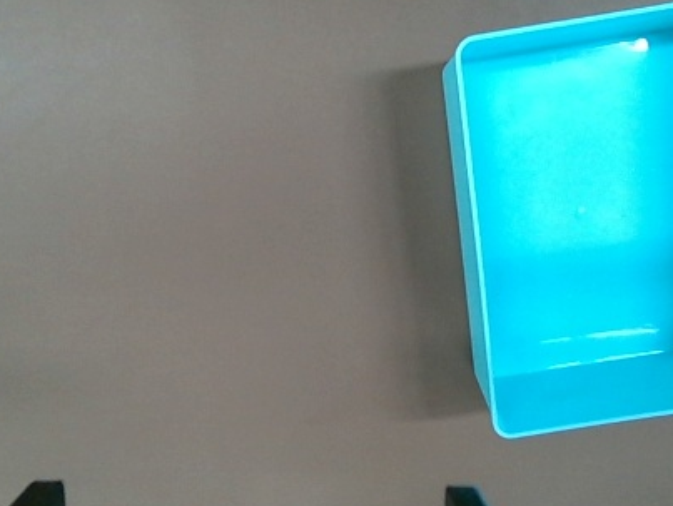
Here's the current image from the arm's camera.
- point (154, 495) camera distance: 64.1 centimetres
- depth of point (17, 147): 57.2 centimetres
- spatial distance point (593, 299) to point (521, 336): 7.4 centimetres
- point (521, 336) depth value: 62.1 centimetres
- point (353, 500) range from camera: 64.9 centimetres
